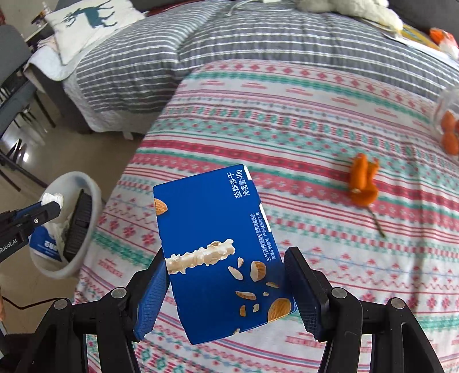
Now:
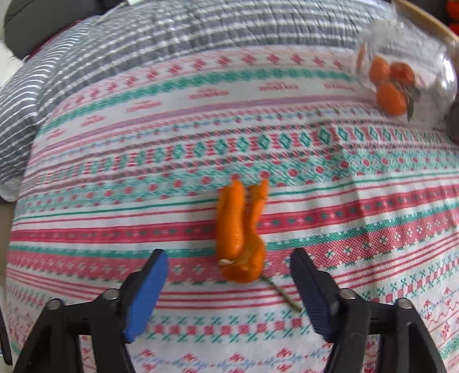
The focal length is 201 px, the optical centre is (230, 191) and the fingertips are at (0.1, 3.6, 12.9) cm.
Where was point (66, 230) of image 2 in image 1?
[228, 149]
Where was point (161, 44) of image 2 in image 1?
[309, 52]
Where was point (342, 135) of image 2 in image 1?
[418, 154]
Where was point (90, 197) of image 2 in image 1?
[257, 134]
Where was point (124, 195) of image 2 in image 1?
[288, 141]
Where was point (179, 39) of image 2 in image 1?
[323, 54]
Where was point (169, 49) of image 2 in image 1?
[314, 58]
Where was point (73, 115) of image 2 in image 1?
[232, 76]
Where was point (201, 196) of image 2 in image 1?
[340, 158]
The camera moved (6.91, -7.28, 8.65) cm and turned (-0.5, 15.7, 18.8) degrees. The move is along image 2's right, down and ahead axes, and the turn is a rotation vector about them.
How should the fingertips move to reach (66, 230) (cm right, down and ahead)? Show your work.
Same point in image 1: (228, 149)
Lens distortion: too large to triangulate
Depth by eye ≈ 13.6 cm
Right of the camera ≈ -15.0 cm
Down from the camera ≈ 3.6 cm
Offset = (right, down, depth) - fingertips = (-15.0, 3.6, 13.6) - (0.1, 3.6, 12.9) = (-15.1, 0.0, 0.7) cm
Would closing now pinch that exact spot? no
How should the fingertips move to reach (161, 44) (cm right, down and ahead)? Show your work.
Same point in image 1: (309, 52)
Lens distortion: too large to triangulate
Depth by eye ≈ 20.8 cm
Right of the camera ≈ -9.3 cm
Down from the camera ≈ -20.0 cm
Offset = (right, down, depth) - fingertips = (-9.3, -20.0, 20.8) - (0.1, 3.6, 12.9) = (-9.4, -23.6, 7.9) cm
Would closing now pinch that exact spot? no
